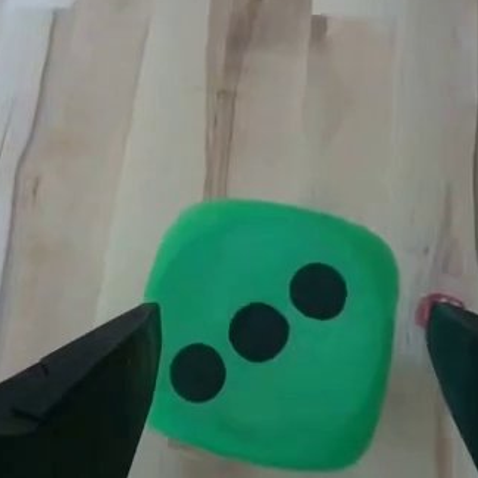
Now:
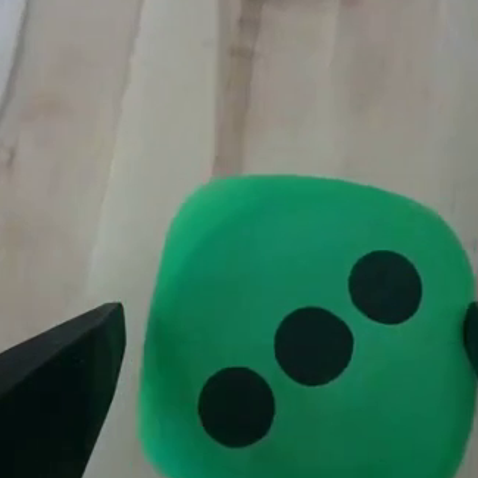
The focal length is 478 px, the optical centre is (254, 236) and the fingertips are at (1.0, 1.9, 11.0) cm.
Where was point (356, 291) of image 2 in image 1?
[294, 293]
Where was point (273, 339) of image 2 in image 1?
[228, 325]
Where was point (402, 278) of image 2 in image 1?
[330, 284]
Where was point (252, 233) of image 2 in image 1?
[217, 241]
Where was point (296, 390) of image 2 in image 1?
[242, 363]
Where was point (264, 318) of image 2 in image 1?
[222, 309]
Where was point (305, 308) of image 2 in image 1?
[254, 303]
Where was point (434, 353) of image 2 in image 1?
[352, 341]
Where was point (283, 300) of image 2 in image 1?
[238, 297]
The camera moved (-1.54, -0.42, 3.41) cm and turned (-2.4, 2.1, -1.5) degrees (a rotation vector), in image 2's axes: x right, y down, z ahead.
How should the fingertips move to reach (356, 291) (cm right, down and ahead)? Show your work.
In image 1: (294, 293)
Lens distortion: small
With the camera's turn undone = (294, 293) rotated by (2.4, -2.1, 1.5) degrees = (275, 273)
Shift in x = 275 - 356 = -81 px
Pixels from centre = 275 - 254 = 21 px
Depth = (focal length * move right - pixels from centre * move ahead) / shift = (478 * (-1.54) - 21 * 3.41) / (-81) = (-736.12 - 71.61) / (-81) = -807.73 / (-81) = 10.0 cm
Right of the camera = (x - centre x) * depth / focal length = (356 - 254) * 10.0 / 478 = 2.1 cm
Down from the camera = (y - centre y) * depth / focal length = (291 - 236) * 10.0 / 478 = 1.2 cm
Offset = (right, down, depth) - fingertips = (2.1, 1.2, 10.0) - (1.0, 1.9, 11.0) = (1.1, -0.7, -1.0) cm
If I closed now, would that point be between the fingertips? maybe
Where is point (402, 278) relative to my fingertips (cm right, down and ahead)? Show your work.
In image 1: (330, 284)
Lens distortion: small
With the camera's turn undone = (330, 284) rotated by (2.4, -2.1, 1.5) degrees = (311, 265)
Shift in x = 311 - 402 = -91 px
Pixels from centre = 311 - 254 = 57 px
Depth = (focal length * move right - pixels from centre * move ahead) / shift = (478 * (-1.54) - 57 * 3.41) / (-91) = (-736.12 - 194.37) / (-91) = -930.49 / (-91) = 10.2 cm
Right of the camera = (x - centre x) * depth / focal length = (402 - 254) * 10.2 / 478 = 3.2 cm
Down from the camera = (y - centre y) * depth / focal length = (278 - 236) * 10.2 / 478 = 0.9 cm
Offset = (right, down, depth) - fingertips = (3.2, 0.9, 10.2) - (1.0, 1.9, 11.0) = (2.2, -1.0, -0.8) cm
If I closed now, would that point be between the fingertips? maybe
